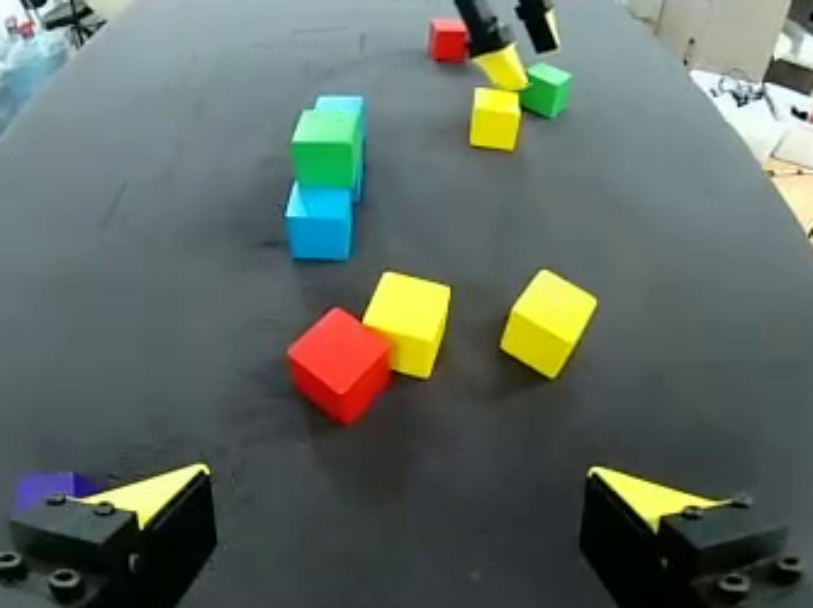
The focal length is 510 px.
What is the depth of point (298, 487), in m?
0.191
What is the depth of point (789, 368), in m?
0.224
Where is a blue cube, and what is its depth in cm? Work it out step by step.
Pixel: (320, 222)
Endpoints: (318, 188), (318, 259)
Size in pixels = 259 − 188 = 71 px
True size ≈ 3.6 cm
Depth = focal length × true size ÷ size in pixels = 510 × 3.6 ÷ 71 = 25.9 cm
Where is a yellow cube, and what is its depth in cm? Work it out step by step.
Pixel: (553, 312)
Endpoints: (523, 363), (569, 283)
Size in pixels = √((569 − 523)² + (363 − 283)²) = 92 px
True size ≈ 4.1 cm
Depth = focal length × true size ÷ size in pixels = 510 × 4.1 ÷ 92 = 22.7 cm
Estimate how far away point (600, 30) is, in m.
0.497
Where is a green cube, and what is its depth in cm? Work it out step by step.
Pixel: (327, 144)
Endpoints: (293, 149), (359, 149)
Size in pixels = 359 − 293 = 66 px
True size ≈ 3.2 cm
Depth = focal length × true size ÷ size in pixels = 510 × 3.2 ÷ 66 = 24.7 cm
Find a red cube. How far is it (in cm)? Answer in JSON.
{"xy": [341, 373], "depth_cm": 19.2}
